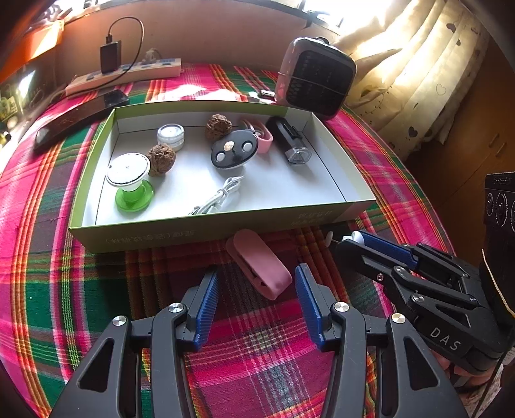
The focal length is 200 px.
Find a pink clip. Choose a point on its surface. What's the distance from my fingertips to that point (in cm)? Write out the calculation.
Where the fingertips would meet: at (257, 270), depth ≈ 13.1 cm
Pink clip: at (257, 268), depth ≈ 11.6 cm
Forward = object depth − fingertip depth = 11.6 − 13.1 = -1.5 cm
Right of the fingertips ≈ 0.0 cm
Down from the fingertips ≈ -0.5 cm
Total distance = √(forward² + right² + down²) = √((-1.5)² + 0.0² + (-0.5)²) = 1.6 cm
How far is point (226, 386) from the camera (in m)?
0.088
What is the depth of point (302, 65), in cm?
21.7
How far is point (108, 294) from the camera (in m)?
0.097
